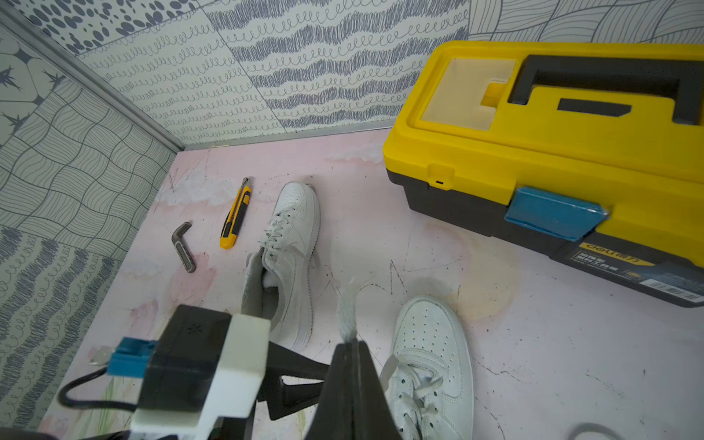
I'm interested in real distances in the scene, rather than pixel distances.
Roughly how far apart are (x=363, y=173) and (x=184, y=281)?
16.74 inches

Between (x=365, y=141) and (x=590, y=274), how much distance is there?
0.405m

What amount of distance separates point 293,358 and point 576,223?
0.882 feet

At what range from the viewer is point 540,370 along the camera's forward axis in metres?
0.287

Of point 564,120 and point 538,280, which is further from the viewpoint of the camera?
point 538,280

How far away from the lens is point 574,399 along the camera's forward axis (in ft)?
0.883

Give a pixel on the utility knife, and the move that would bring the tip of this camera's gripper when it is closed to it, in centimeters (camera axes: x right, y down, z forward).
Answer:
(236, 213), offset (-24.0, -5.4, 43.0)

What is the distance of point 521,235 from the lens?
31.5 cm

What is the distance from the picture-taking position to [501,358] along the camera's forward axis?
30.4 cm

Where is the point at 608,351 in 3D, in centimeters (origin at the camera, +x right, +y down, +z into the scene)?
(29.2, 14.3, 27.6)

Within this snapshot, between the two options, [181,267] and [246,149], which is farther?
[246,149]

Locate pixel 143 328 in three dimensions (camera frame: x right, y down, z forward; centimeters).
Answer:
(-41.2, 21.3, 49.5)

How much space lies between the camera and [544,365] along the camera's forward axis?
0.288m

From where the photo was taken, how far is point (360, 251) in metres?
0.421

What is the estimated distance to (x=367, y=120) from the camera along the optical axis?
0.558 metres

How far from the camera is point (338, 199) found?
0.480m

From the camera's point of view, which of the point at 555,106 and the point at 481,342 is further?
the point at 481,342

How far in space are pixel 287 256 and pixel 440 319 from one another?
220 millimetres
